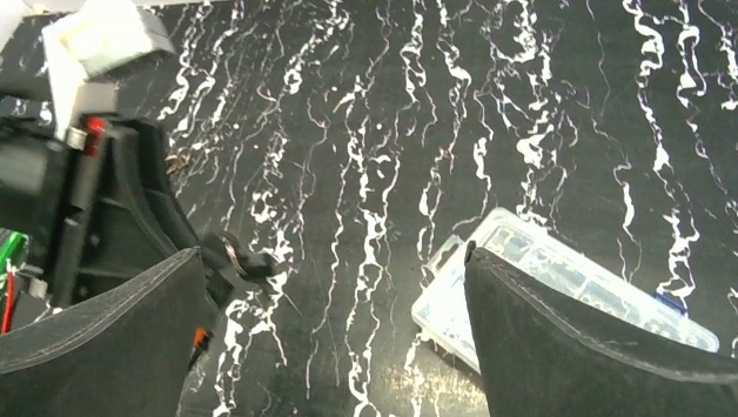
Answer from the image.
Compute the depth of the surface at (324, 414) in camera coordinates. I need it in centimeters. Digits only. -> 46
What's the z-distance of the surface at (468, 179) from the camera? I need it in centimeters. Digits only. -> 56
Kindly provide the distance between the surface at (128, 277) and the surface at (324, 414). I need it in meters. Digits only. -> 0.26
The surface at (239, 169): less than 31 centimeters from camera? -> no
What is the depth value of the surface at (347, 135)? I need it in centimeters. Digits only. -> 61
